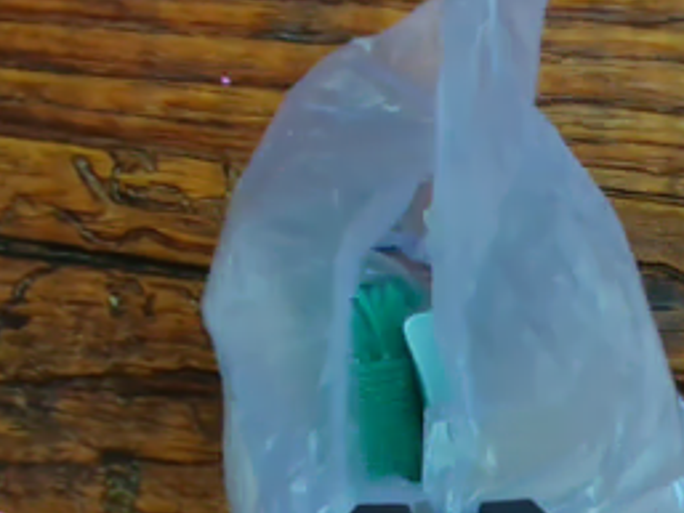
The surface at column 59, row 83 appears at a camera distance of 63 cm.
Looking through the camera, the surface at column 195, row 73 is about 63 cm away.
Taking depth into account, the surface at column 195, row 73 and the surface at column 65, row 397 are 18 cm apart.
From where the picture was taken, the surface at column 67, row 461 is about 61 cm away.
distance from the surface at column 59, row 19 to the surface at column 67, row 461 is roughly 22 cm
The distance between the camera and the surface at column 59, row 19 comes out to 64 cm.
